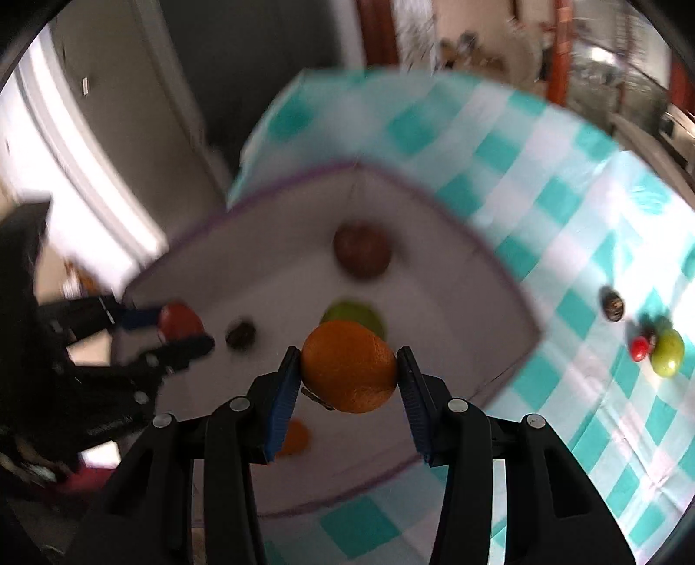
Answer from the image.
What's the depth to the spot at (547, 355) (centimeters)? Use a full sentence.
In this image, the depth of the spot at (547, 355) is roughly 21.8 cm.
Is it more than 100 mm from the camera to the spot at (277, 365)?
yes
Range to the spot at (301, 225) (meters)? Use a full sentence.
The spot at (301, 225) has a depth from the camera of 0.289 m.
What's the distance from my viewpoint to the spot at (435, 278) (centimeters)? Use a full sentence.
The spot at (435, 278) sits 24.6 cm from the camera.
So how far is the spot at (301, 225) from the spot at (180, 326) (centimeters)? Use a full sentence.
As the crow flies, the spot at (301, 225) to the spot at (180, 326) is 17.9 cm.
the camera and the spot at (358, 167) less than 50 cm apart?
yes
